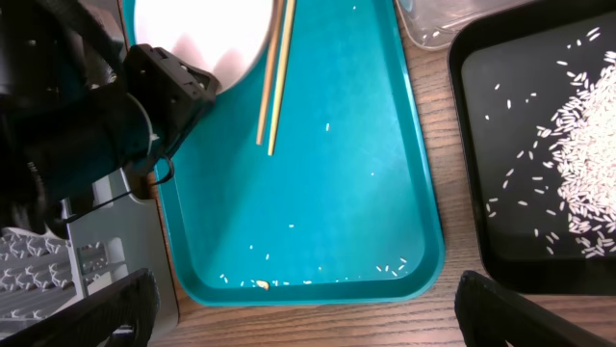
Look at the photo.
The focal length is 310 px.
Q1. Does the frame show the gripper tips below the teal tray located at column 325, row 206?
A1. yes

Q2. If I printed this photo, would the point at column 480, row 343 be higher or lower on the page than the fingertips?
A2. lower

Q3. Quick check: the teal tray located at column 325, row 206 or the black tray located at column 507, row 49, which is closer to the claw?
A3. teal tray

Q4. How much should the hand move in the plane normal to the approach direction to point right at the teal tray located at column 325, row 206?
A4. right: 1.8 cm / down: 8.4 cm

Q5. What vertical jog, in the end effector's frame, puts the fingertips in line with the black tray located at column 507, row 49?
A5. up: 5.8 cm

